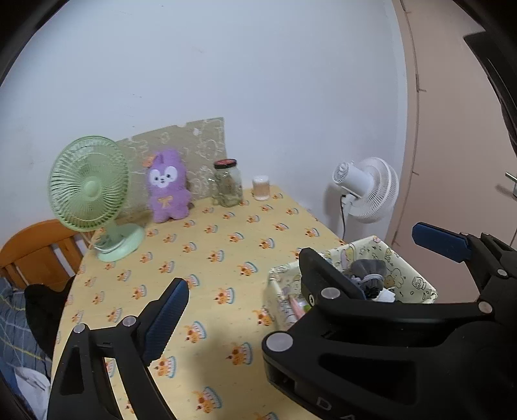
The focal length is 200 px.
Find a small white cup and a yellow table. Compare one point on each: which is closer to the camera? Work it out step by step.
Small white cup: at (261, 187), depth ≈ 62.8 cm
Yellow table: at (226, 233), depth ≈ 50.2 cm
Compare the depths: 50.2 < 62.8
Answer: yellow table
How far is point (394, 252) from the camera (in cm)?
25.1
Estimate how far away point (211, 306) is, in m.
0.316
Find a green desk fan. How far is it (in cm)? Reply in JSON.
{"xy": [90, 191], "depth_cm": 29.3}
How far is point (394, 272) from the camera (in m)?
0.248
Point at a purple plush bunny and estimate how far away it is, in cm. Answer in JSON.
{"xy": [168, 191], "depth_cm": 53.5}
